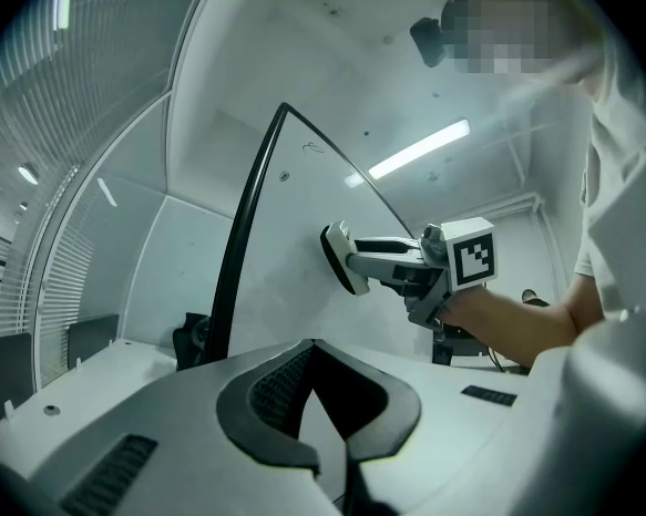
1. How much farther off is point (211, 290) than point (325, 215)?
51.6 inches
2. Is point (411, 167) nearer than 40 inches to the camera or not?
no
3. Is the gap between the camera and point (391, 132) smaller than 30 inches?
no
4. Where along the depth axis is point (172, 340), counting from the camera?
46.7 inches
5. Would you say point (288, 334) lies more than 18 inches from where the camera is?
no
